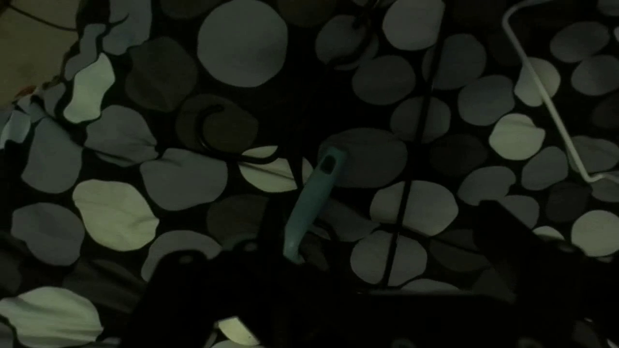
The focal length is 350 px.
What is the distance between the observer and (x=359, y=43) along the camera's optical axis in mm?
341

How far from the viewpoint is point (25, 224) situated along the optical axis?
41.8cm

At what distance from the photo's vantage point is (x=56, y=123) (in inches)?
16.13

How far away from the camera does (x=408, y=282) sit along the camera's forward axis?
414 mm

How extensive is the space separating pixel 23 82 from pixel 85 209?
121.0 cm

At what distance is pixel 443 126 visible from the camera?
37.6 cm

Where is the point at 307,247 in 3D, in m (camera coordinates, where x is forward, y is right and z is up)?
(0.410, -0.005, -0.084)

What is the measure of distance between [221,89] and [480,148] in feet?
0.93

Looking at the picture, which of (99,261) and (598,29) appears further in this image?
(99,261)

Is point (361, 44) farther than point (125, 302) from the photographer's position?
No

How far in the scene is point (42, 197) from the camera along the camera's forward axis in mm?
406

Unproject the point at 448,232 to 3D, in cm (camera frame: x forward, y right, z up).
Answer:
(39.7, 15.2, -6.4)

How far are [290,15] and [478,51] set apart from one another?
0.610ft

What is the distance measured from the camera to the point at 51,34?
1184mm

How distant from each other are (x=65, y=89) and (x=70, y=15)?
966 millimetres

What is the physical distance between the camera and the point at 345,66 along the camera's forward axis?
0.35m
